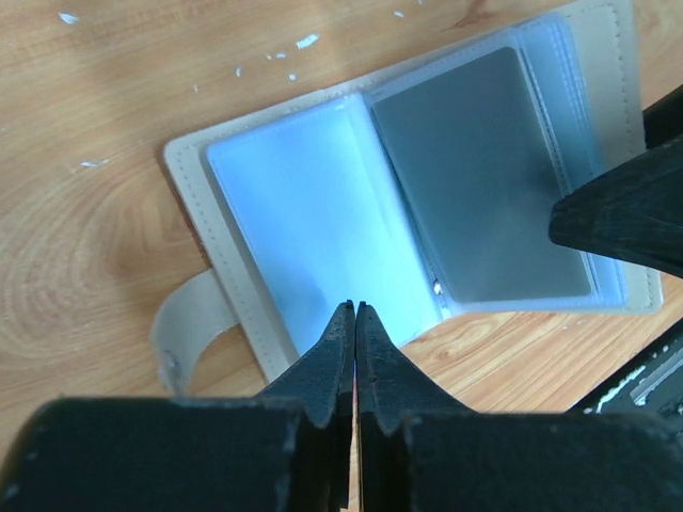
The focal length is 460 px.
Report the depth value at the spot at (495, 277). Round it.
About 16 cm.
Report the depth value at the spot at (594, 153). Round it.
About 12 cm.
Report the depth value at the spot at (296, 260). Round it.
About 17 cm.
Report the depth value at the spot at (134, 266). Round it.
About 15 cm.
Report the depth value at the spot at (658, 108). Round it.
About 13 cm.
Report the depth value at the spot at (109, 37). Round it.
About 14 cm.
